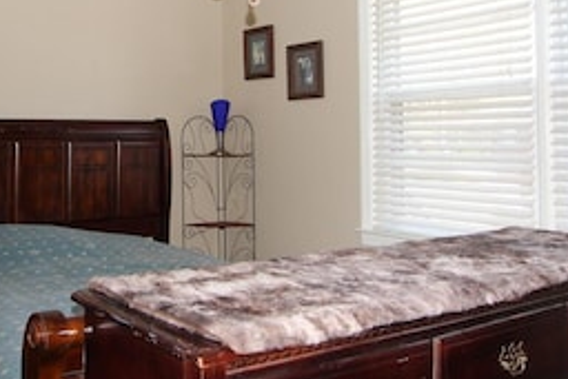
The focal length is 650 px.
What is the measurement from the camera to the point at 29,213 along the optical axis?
3458mm

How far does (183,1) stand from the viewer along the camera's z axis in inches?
167

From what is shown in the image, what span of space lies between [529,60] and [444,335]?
2.11 meters

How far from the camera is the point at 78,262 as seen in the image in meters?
2.97

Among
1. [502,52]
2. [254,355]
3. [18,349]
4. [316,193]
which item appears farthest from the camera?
[316,193]

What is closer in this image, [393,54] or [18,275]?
[18,275]

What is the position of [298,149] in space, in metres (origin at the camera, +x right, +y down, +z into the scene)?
(0.06, -0.25, 4.00)

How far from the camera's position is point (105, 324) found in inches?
44.0

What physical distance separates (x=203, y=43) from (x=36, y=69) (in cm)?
124

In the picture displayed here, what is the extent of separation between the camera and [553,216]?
120 inches

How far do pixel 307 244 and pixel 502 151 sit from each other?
1252mm

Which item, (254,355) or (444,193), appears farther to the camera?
(444,193)

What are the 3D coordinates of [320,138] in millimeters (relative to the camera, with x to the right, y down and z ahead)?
(182, -304, 3874)

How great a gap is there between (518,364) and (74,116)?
2963 mm

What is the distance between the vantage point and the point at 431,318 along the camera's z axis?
1252 millimetres

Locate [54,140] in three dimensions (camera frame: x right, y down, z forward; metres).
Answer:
(-1.32, -0.28, 3.56)

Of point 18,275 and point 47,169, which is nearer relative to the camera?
point 18,275

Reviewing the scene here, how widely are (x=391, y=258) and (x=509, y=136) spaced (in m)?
1.81

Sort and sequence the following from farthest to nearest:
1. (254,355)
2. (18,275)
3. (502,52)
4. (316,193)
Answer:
(316,193) → (502,52) → (18,275) → (254,355)

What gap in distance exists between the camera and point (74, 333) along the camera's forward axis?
1222mm

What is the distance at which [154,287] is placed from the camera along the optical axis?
1.17 meters

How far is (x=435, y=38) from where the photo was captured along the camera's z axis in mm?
3385

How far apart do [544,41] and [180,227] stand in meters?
2.37
